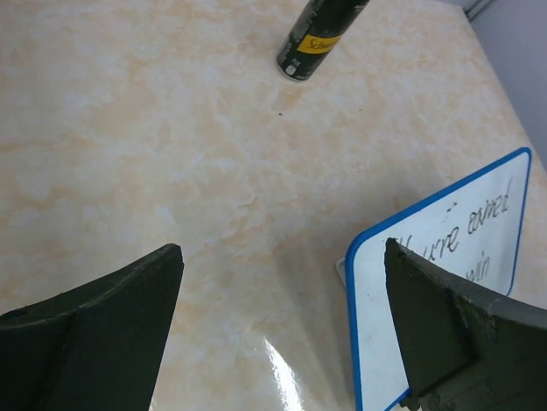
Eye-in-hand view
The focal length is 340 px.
depth of the spot at <66, 327>

~0.07 metres

Depth of the board at <375, 334> from the viewer?

~0.29 metres

Given the spot at <179, 139> and the spot at <374, 245>, return the one farther from the camera.

The spot at <179, 139>

Quick one: depth of the spot at <342, 117>?

~0.49 metres

Which one is less deep in the scene, the spot at <108, 26> or the spot at <160, 275>?

The spot at <160, 275>

